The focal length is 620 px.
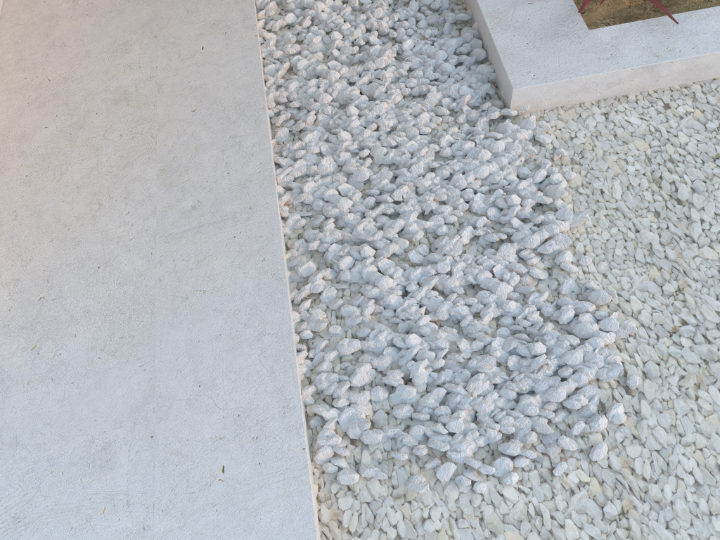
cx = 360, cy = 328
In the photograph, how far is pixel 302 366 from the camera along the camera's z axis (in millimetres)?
1738

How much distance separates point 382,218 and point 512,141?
523mm

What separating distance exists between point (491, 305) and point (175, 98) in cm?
141

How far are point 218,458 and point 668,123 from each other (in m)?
1.80

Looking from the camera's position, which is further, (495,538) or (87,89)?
(87,89)

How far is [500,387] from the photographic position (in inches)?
65.9

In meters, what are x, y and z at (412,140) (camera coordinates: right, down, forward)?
(0.18, -0.63, 2.10)

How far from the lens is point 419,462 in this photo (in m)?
1.61

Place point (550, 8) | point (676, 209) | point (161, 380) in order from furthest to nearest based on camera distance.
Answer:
point (550, 8)
point (676, 209)
point (161, 380)

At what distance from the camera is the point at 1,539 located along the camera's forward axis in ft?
5.11

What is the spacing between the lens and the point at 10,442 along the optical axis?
5.52ft

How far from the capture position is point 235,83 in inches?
90.3

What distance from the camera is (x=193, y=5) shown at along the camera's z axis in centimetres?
255

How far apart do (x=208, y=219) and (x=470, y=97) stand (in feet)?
3.30

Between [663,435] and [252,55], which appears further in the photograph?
[252,55]

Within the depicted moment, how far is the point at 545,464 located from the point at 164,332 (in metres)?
1.12

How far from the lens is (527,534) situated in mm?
1499

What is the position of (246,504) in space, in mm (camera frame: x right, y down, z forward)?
(-282, 437, 1543)

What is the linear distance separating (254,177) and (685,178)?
1.38 metres

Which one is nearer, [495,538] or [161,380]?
[495,538]

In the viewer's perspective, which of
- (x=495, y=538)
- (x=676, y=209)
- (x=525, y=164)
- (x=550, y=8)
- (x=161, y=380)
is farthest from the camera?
(x=550, y=8)

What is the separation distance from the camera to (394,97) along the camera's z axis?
7.24ft

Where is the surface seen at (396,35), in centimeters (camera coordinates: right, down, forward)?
(14, -113, 239)
